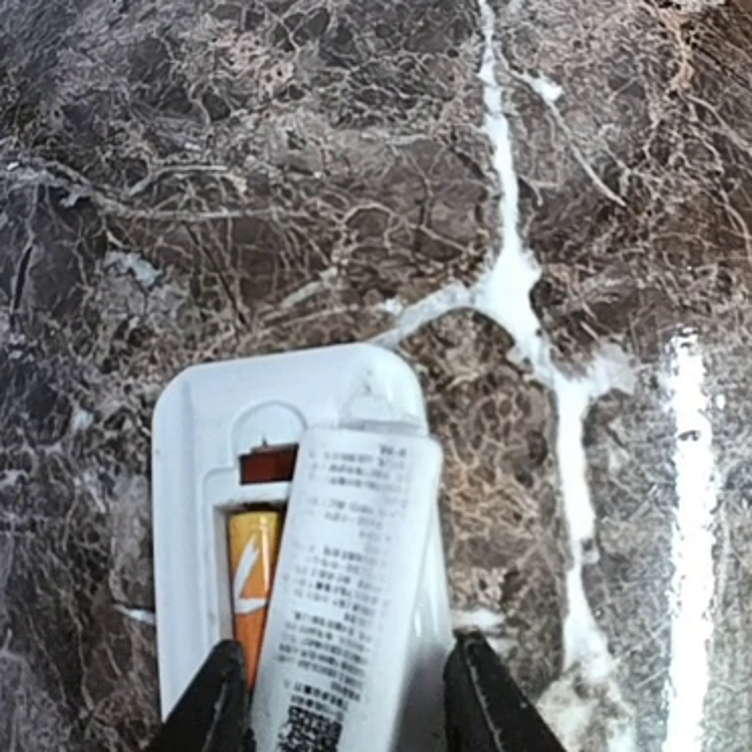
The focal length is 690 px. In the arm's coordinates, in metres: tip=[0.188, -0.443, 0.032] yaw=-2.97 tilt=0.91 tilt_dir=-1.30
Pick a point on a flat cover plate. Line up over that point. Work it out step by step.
Flat cover plate: at (342, 603)
Spot straight below the gripper: (351, 667)
Error right in the image: about 0.000 m
Error up in the image: about 0.010 m
Image right, in the arm's axes = (cos(yaw), sin(yaw)) = (cos(-2.97), sin(-2.97)) = (-0.985, -0.171)
Image up, in the arm's axes = (-sin(yaw), cos(yaw)) = (0.171, -0.985)
Move = error right * image right + error up * image up = 0.000 * (-0.985, -0.171) + 0.010 * (0.171, -0.985) = (0.002, -0.010) m
New position = tip + move = (0.188, -0.443) + (0.002, -0.010) = (0.190, -0.453) m
Length of the move = sqrt(0.002^2 + (-0.010)^2) = 0.010 m
Lined up already (within 0.02 m)? 0.010 < 0.02, so yes
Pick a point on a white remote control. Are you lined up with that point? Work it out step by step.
White remote control: at (213, 441)
Spot straight below the gripper: (351, 667)
Error right in the image: about -0.023 m
Error up in the image: about 0.037 m
Image right, in the arm's axes = (cos(yaw), sin(yaw)) = (cos(-2.97), sin(-2.97)) = (-0.985, -0.171)
Image up, in the arm's axes = (-sin(yaw), cos(yaw)) = (0.171, -0.985)
Move = error right * image right + error up * image up = -0.023 * (-0.985, -0.171) + 0.037 * (0.171, -0.985) = (0.029, -0.033) m
New position = tip + move = (0.188, -0.443) + (0.029, -0.033) = (0.217, -0.476) m
Length of the move = sqrt(0.029^2 + (-0.033)^2) = 0.044 m
Lined up (within 0.02 m)? 0.044 >= 0.02, so no
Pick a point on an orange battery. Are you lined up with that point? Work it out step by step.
Orange battery: at (253, 571)
Spot straight below the gripper: (351, 667)
Error right in the image: about -0.016 m
Error up in the image: about 0.016 m
Image right, in the arm's axes = (cos(yaw), sin(yaw)) = (cos(-2.97), sin(-2.97)) = (-0.985, -0.171)
Image up, in the arm's axes = (-sin(yaw), cos(yaw)) = (0.171, -0.985)
Move = error right * image right + error up * image up = -0.016 * (-0.985, -0.171) + 0.016 * (0.171, -0.985) = (0.018, -0.013) m
New position = tip + move = (0.188, -0.443) + (0.018, -0.013) = (0.206, -0.456) m
Length of the move = sqrt(0.018^2 + (-0.013)^2) = 0.022 m
Lined up (within 0.02 m)? 0.022 >= 0.02, so no
